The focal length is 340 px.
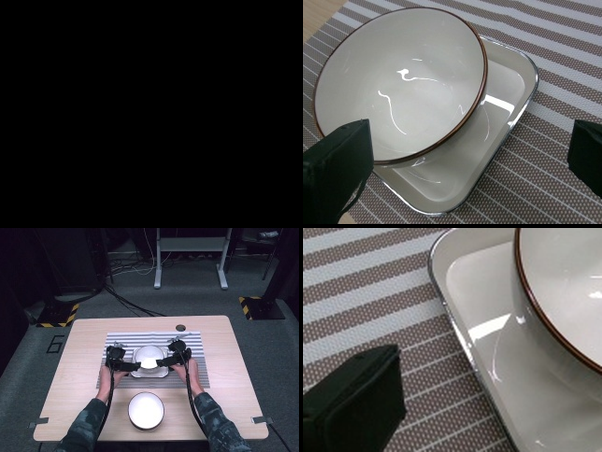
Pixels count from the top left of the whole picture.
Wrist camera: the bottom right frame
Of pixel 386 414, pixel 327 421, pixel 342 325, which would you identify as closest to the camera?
pixel 327 421

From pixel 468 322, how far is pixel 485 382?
0.137ft

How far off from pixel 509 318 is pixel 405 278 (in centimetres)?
6.6

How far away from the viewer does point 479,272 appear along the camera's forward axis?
0.204m

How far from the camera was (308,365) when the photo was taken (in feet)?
0.603

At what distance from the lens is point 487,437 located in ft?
0.534

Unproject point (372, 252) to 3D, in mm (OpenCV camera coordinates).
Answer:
(-46, -53, 215)

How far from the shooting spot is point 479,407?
16.9cm

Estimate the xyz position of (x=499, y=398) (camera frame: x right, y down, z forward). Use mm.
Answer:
(24, 29, 169)

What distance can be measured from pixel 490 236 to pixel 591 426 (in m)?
0.126

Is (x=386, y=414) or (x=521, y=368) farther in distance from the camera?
(x=521, y=368)

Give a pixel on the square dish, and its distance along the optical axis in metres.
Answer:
(540, 441), 0.158 metres

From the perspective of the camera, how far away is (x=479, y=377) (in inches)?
6.42

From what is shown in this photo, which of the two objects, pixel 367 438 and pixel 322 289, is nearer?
pixel 367 438

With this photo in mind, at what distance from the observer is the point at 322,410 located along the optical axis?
69 mm

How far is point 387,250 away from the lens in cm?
21.6

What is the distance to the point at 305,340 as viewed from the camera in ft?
0.623

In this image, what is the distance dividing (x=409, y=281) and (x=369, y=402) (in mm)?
132
